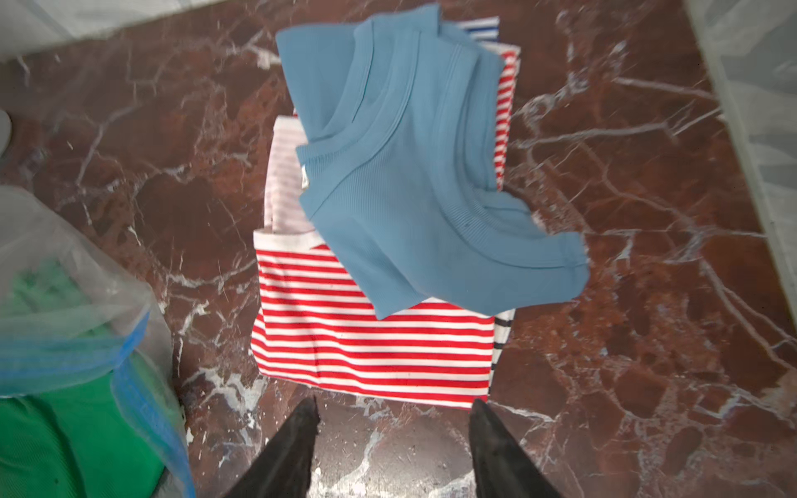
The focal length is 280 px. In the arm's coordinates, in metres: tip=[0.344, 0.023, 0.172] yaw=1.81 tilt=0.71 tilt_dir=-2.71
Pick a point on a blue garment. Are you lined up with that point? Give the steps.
Blue garment: at (411, 215)
Where the gripper would land if lowered vertically: (417, 360)
Offset right in the image ~ 0.000 m
Offset up in the image ~ 0.096 m
Image right, in the arm's axes = (cos(yaw), sin(yaw)) = (cos(1.81), sin(1.81)) = (-0.237, 0.972)
Image up, in the arm's axes = (-sin(yaw), cos(yaw)) = (-0.972, -0.237)
Move = offset right * image right + offset up * image up = 0.000 * (-0.237, 0.972) + 0.096 * (-0.972, -0.237) = (-0.093, -0.023) m
Target = tip + move = (0.344, 0.023) + (-0.093, -0.023) = (0.251, 0.000) m
Distance to move = sqrt((-0.093)**2 + (-0.023)**2) = 0.096 m
Lined up (within 0.02 m)? 0.096 >= 0.02, so no
